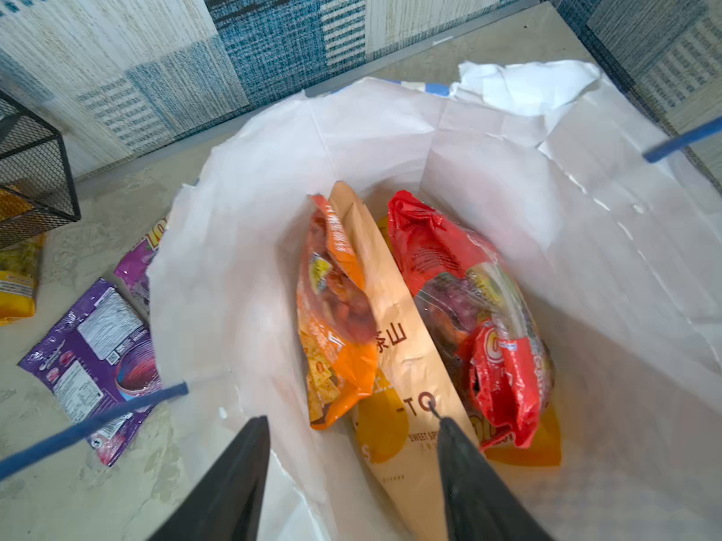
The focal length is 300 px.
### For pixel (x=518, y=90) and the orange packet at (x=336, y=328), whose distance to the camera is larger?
orange packet at (x=336, y=328)

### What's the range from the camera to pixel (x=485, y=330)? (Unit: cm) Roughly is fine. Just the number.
19

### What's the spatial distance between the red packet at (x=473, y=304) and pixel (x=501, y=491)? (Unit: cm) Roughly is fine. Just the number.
14

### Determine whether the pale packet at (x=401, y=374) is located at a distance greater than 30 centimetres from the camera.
No

